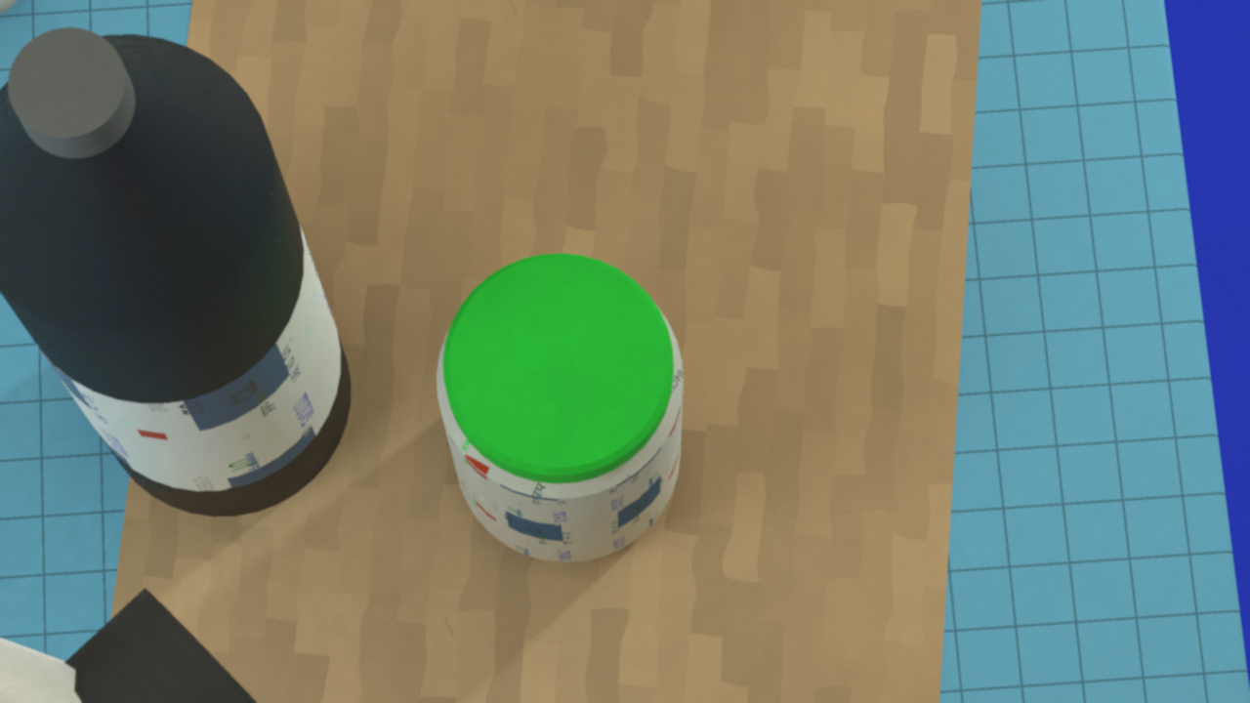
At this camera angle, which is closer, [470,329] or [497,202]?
[470,329]

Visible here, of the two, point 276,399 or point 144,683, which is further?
point 276,399

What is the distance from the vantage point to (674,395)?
3.227 ft

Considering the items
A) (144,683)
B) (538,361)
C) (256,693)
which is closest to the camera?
(144,683)

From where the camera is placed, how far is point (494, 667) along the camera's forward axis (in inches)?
42.04

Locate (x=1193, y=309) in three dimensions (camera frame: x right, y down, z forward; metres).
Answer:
(0.201, -0.015, 1.101)

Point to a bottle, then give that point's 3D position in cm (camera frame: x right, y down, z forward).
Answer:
[167,269], at (-12.4, -2.2, 84.7)

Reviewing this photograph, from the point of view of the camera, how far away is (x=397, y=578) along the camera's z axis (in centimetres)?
107.6

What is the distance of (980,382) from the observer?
3.590ft

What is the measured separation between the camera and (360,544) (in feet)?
3.543

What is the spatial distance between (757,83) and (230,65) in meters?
0.190

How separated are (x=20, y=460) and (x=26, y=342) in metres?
0.043

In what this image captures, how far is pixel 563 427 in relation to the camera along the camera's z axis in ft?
3.158

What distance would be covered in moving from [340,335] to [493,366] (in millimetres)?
145

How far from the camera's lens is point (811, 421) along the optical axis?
3.577ft

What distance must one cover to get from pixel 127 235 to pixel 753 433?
0.317 meters

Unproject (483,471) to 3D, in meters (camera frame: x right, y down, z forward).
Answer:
(-0.044, 0.038, 0.979)

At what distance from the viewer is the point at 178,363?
89.7cm
